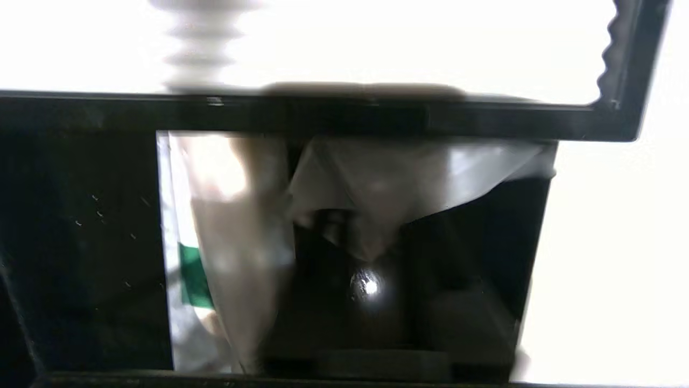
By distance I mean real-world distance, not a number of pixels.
- I'd like to know the distance between the spot at pixel 40,318 and the spot at pixel 37,345. Answer in a sentence.
- A straight line from the spot at pixel 40,318 to the spot at pixel 37,345 would be 1.4cm long.
- Please tell me the depth of the spot at pixel 40,318 as seen from the camera. Answer in a sentence.
- The distance from the camera to the spot at pixel 40,318 comes out to 14.4cm.
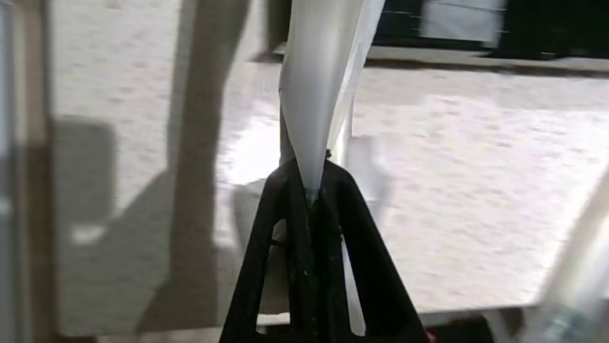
- I'd like to know the distance between the spot at pixel 131,9 and the spot at pixel 221,278. Answer in a sentence.
- A straight line from the spot at pixel 131,9 to the spot at pixel 221,278 would be 13.3cm long.
- Please tell me the depth of the spot at pixel 542,176 as seen from the camera. Answer in a sentence.
- The distance from the camera to the spot at pixel 542,176 comes out to 28.4cm.
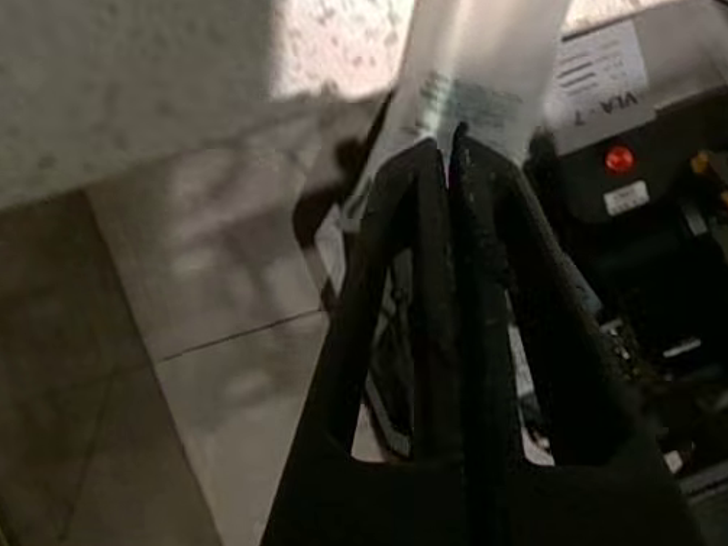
- I'd like to know the distance between the spot at pixel 688,133 and the spot at pixel 155,107. Answer in a sentence.
- A straight line from the spot at pixel 688,133 to the spot at pixel 155,107 would be 82.1cm long.
- Please tell me the depth of the spot at pixel 100,45 as seen from the camera. Answer in a sentence.
- The distance from the camera to the spot at pixel 100,45 comes out to 19.9cm.
